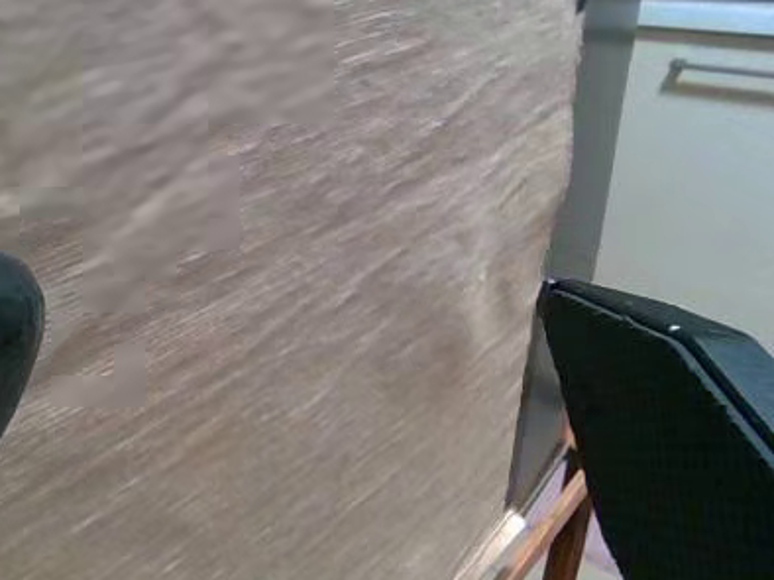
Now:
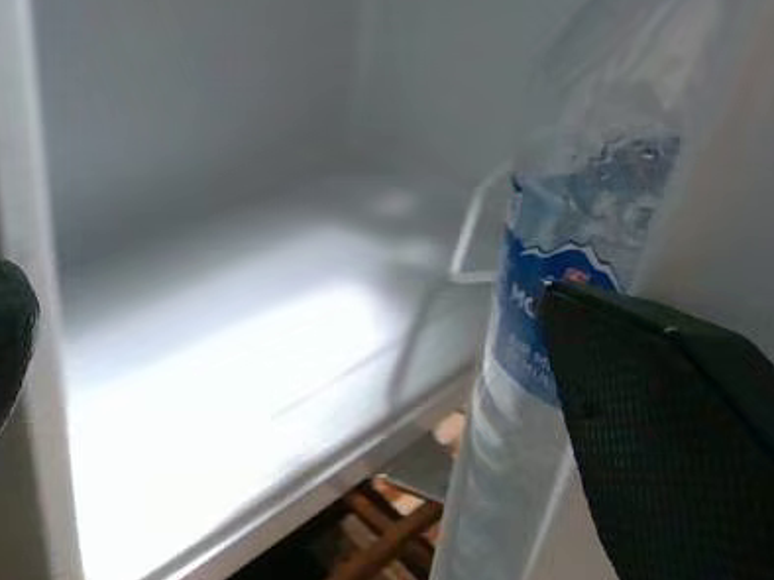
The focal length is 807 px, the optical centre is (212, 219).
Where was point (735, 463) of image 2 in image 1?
on the gripper
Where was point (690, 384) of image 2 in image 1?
on the gripper
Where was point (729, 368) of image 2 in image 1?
on the gripper
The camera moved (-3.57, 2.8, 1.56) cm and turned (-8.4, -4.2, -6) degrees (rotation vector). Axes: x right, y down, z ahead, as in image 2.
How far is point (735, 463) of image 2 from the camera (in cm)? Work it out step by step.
Same point in image 1: it moves with the camera, so can't triangulate
Estimated depth ≈ 6.8 cm
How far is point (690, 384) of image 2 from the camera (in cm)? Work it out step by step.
Same point in image 1: it moves with the camera, so can't triangulate
Estimated depth ≈ 7.4 cm
